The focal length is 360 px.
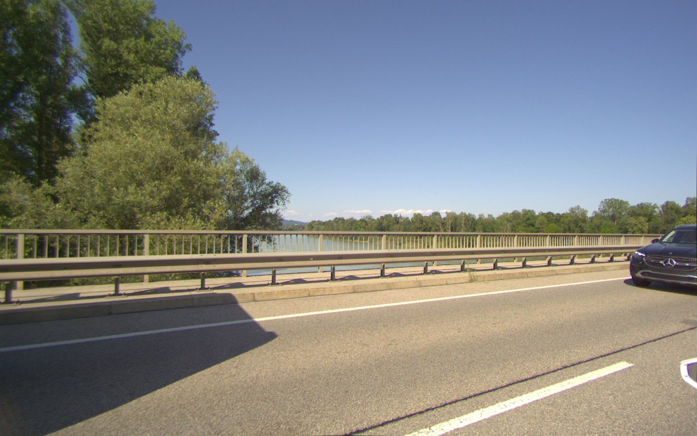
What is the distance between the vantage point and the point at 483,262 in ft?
36.2

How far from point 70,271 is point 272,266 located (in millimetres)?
3206

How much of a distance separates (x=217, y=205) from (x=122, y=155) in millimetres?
2400

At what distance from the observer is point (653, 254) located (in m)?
8.84

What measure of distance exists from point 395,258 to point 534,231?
766 centimetres

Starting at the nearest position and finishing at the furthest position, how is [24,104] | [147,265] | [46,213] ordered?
[24,104] < [46,213] < [147,265]

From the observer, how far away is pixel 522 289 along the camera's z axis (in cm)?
791

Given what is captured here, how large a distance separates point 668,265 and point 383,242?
22.6 feet

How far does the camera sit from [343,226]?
30.2 ft

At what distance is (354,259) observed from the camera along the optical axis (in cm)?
778

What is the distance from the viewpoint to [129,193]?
8064 millimetres

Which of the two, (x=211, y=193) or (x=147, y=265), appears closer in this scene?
(x=147, y=265)

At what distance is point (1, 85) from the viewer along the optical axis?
11.4ft

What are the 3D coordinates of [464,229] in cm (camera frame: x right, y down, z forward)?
(363, 28, 1142)

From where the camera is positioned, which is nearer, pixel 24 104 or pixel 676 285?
pixel 24 104

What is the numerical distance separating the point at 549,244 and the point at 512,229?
1.54 meters

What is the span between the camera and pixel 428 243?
10746mm

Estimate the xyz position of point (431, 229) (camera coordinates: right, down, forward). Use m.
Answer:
(2.43, 0.26, 10.77)

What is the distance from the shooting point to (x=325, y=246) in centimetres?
737

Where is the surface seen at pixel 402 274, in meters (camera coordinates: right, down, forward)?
(1.21, 1.22, 8.50)

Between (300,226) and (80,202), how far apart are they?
211 inches

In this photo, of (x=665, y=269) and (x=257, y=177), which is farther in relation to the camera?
(x=257, y=177)

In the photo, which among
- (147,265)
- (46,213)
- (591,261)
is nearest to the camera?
(46,213)
